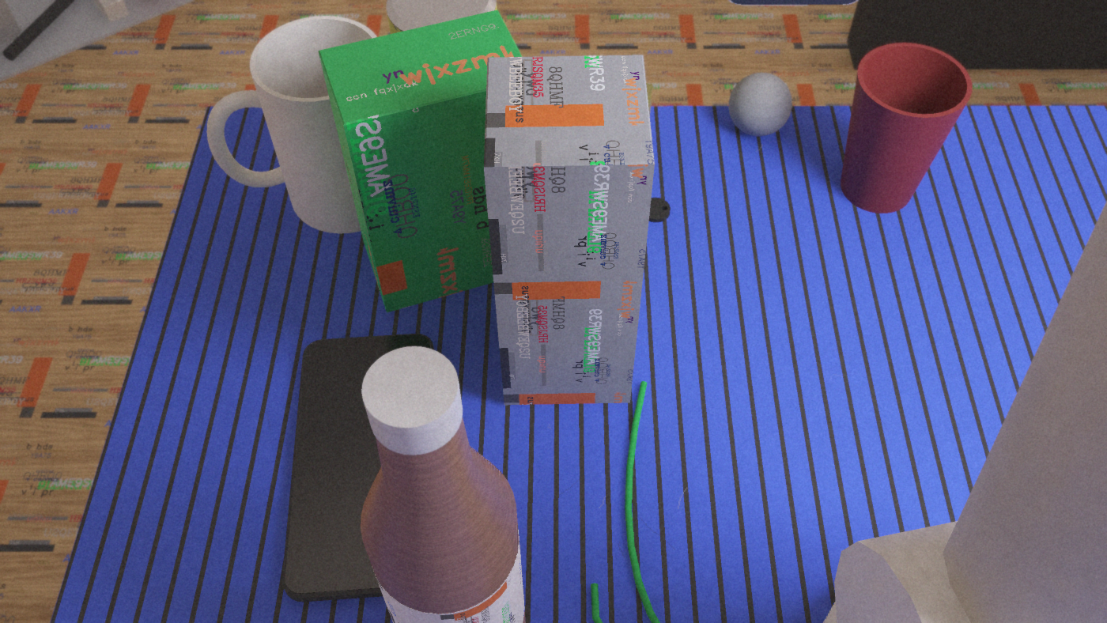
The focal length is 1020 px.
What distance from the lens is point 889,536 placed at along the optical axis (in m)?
0.41

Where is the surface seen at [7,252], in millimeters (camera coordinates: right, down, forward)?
(-948, -102, 1773)

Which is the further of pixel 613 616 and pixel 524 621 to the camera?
pixel 613 616

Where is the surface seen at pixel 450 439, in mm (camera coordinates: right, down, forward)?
(-33, 41, 325)

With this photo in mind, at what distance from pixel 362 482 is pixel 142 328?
0.18 metres

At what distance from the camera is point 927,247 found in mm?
651

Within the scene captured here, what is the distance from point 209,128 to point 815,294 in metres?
0.38

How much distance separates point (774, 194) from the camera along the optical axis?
679 millimetres

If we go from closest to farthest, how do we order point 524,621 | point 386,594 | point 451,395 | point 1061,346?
1. point 1061,346
2. point 451,395
3. point 386,594
4. point 524,621

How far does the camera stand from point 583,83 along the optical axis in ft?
1.50

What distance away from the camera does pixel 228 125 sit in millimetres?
722

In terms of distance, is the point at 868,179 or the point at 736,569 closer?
the point at 736,569

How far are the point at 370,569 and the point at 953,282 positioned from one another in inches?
15.37

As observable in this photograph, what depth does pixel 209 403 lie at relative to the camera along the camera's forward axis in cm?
58.5

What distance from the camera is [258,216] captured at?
0.67 meters

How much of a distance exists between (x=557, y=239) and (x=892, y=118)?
24.7 cm

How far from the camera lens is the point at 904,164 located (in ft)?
2.05

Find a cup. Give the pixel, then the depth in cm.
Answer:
(893, 134), 60.5 cm
